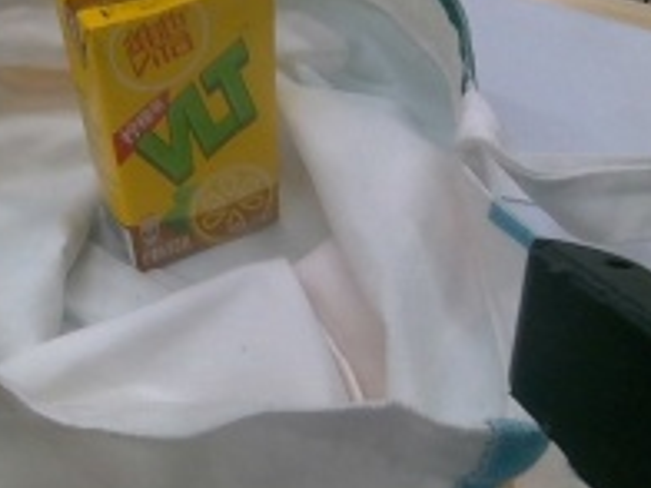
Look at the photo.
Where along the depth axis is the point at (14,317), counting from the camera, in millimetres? The camera is 224 mm from the point at (14,317).
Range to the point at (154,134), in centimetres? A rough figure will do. Depth: 24 cm.
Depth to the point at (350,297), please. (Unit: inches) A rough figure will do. The camera is 9 in from the point at (350,297).
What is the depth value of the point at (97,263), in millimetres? 272 mm or so.
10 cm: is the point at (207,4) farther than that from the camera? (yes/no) yes
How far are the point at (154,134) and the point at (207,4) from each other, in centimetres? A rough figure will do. Best guess: 5 cm.
